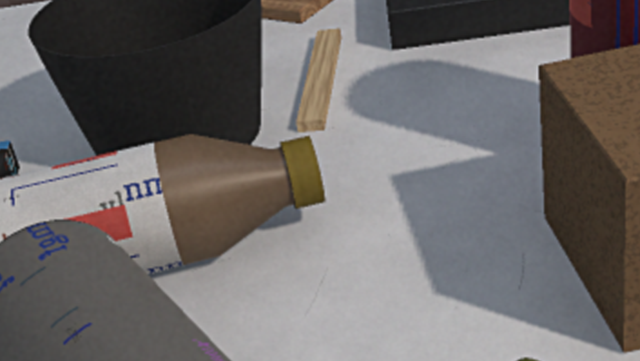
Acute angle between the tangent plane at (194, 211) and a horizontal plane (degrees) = 70 deg
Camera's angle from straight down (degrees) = 58 deg
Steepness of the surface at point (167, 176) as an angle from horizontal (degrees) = 34 deg
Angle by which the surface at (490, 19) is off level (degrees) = 90 deg
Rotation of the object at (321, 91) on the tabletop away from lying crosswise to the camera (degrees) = 84 deg
